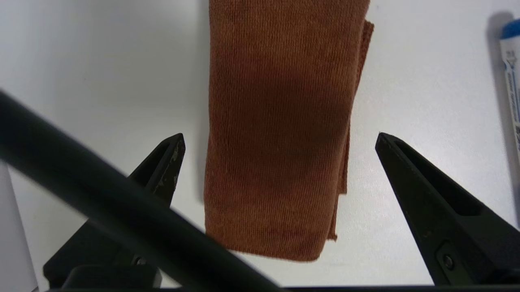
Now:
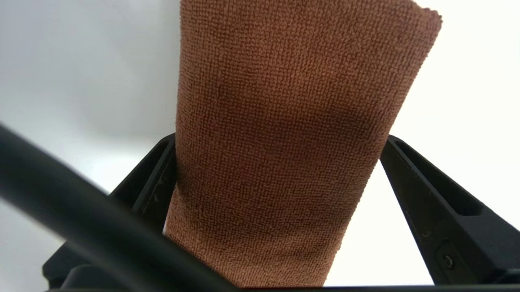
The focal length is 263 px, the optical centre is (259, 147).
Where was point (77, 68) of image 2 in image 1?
[164, 51]
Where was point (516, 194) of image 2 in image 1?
[505, 167]
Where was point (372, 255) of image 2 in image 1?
[382, 222]
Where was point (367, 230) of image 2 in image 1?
[377, 195]
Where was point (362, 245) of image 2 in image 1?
[373, 211]
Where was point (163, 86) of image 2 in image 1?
hidden
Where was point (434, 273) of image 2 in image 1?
on the gripper
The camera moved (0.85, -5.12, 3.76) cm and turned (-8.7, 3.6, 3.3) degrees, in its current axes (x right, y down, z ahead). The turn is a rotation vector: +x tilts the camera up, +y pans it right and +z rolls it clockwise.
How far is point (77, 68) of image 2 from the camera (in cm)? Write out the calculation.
Match in image 1: (164, 51)
Lens distortion: small
With the camera's turn undone = (164, 51) rotated by (8.7, -3.6, -3.3) degrees = (130, 6)
Shift in y = 6 − 68 = -62 px
Pixels from centre = 6 − 147 = -141 px
Depth = (focal length × move down − pixels from centre × move ahead) / shift = (263 × (-5.12) − (-141) × 3.76) / (-62) = (-1346.56 − (-530.16)) / (-62) = -816.4 / (-62) = 13.2 cm
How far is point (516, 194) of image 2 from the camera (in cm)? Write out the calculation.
Match in image 1: (505, 167)
Lens distortion: small
With the camera's turn undone = (505, 167) rotated by (8.7, -3.6, -3.3) degrees = (476, 114)
Shift in y = 114 − 194 = -80 px
Pixels from centre = 114 − 147 = -33 px
Depth = (focal length × move down − pixels from centre × move ahead) / shift = (263 × (-5.12) − (-33) × 3.76) / (-80) = (-1346.56 − (-124.08)) / (-80) = -1222.48 / (-80) = 15.3 cm
